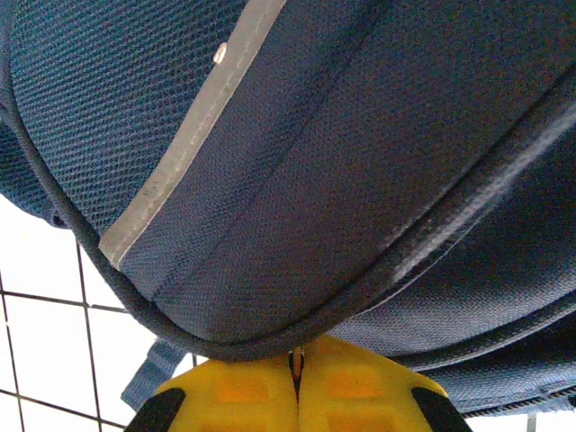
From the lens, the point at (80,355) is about 28.8 centimeters away.
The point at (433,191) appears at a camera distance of 6.7 centimeters.
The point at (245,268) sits 8.1 centimeters from the camera.
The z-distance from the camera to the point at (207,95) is 8.5 centimeters.
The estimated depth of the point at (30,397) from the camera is 32.1 centimeters.
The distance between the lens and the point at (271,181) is 8.1 centimeters.
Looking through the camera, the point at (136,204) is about 9.3 centimeters away.
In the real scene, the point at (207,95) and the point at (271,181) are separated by 2.7 centimeters, point to point.
